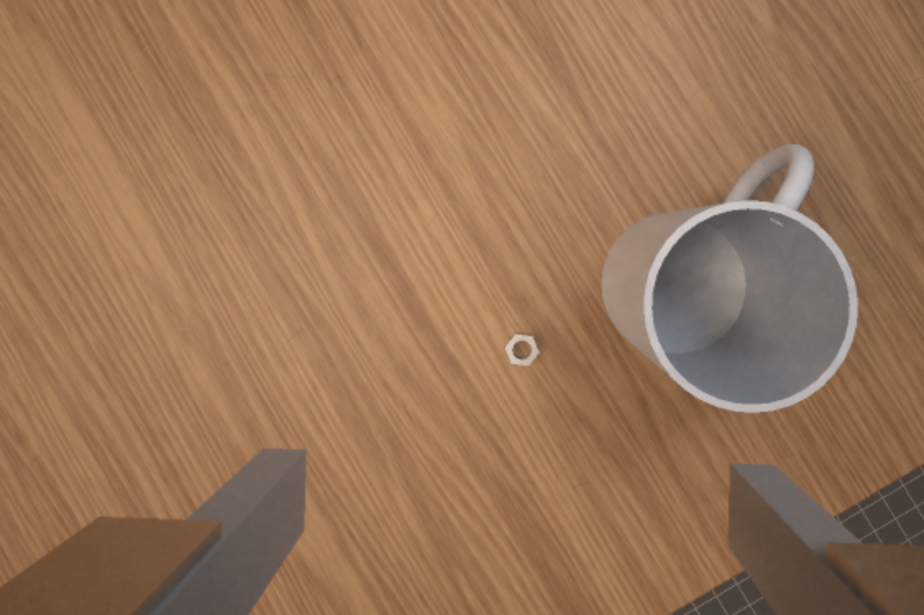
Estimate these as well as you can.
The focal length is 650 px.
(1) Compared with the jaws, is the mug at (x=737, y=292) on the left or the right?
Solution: right
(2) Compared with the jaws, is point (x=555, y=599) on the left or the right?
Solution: right
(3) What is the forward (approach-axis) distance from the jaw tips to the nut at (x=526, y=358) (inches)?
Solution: about 8.2 inches
